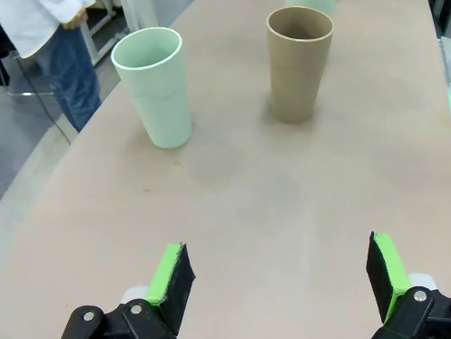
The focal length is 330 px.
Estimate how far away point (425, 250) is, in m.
0.372
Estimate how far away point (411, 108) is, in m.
0.525
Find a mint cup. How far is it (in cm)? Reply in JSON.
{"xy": [156, 87], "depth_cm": 38.1}
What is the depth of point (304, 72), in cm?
41.9
